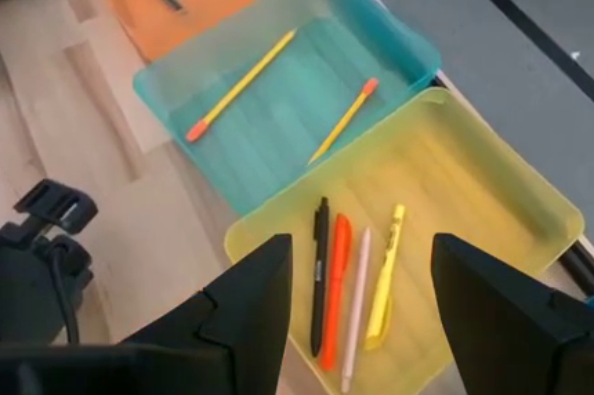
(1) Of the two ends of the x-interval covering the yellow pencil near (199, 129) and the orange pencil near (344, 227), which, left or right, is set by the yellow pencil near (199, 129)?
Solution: left
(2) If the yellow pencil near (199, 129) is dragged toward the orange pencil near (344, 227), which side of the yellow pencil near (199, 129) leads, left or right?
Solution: right
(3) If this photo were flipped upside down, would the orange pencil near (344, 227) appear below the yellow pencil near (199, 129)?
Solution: no
